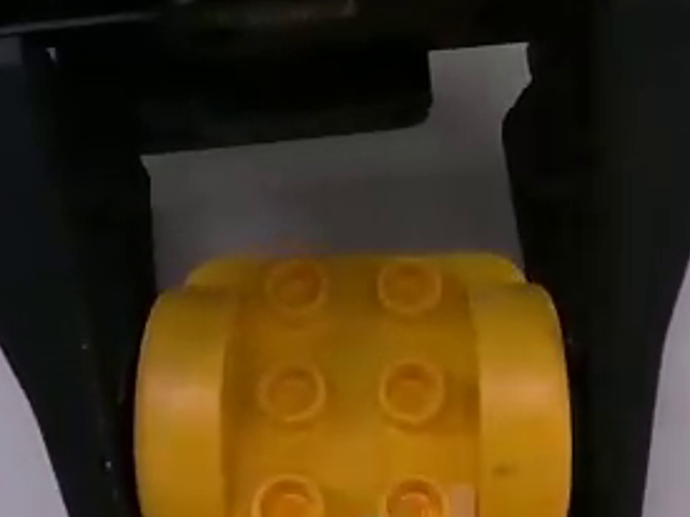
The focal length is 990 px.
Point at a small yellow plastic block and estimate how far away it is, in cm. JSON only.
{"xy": [327, 395], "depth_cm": 12.9}
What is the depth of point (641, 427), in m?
0.124
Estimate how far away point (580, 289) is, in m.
0.128
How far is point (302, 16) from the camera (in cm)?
11.9
